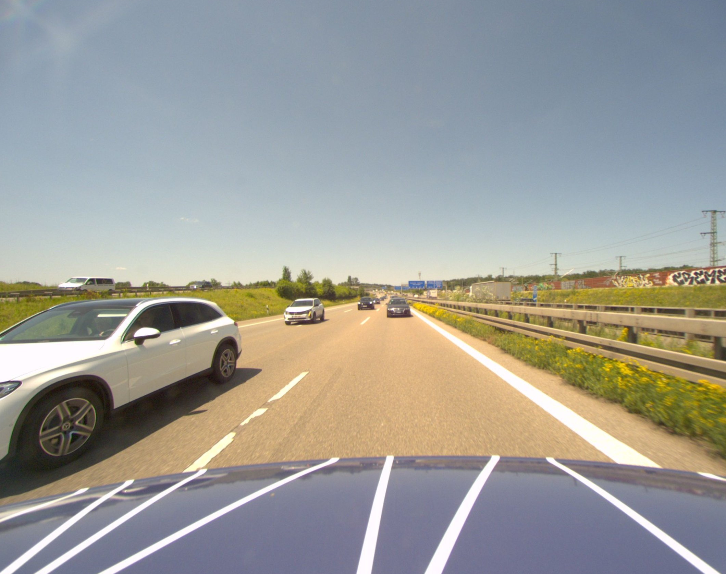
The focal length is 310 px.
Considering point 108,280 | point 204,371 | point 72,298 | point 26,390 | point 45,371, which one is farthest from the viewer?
point 108,280

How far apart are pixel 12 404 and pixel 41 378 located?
0.31 meters

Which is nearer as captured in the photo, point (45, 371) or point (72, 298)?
point (45, 371)

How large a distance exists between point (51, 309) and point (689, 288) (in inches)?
2361

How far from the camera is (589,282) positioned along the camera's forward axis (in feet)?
185

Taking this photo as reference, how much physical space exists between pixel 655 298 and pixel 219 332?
50115mm

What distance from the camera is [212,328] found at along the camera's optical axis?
609 cm

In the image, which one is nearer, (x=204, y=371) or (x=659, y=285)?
(x=204, y=371)

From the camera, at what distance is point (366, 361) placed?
8.15m

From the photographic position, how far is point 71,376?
3.45 meters

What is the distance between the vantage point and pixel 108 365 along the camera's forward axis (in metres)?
3.84

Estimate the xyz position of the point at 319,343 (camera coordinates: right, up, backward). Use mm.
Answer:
(-1564, -2123, -11780)

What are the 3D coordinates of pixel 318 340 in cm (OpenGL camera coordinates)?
(-172, -215, -1264)

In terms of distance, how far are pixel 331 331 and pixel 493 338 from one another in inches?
345

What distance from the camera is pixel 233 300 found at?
144ft

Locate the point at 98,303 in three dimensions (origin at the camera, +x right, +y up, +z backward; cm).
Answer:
(-1913, -124, -2462)

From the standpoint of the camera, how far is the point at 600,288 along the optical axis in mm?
50994

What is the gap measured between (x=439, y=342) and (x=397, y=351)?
210 cm

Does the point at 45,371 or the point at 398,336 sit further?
the point at 398,336

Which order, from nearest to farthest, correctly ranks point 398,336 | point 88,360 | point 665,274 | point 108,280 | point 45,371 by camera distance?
1. point 45,371
2. point 88,360
3. point 398,336
4. point 108,280
5. point 665,274

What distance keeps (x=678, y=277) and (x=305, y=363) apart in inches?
2062

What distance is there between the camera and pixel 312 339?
12.9 metres

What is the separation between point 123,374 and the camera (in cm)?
394
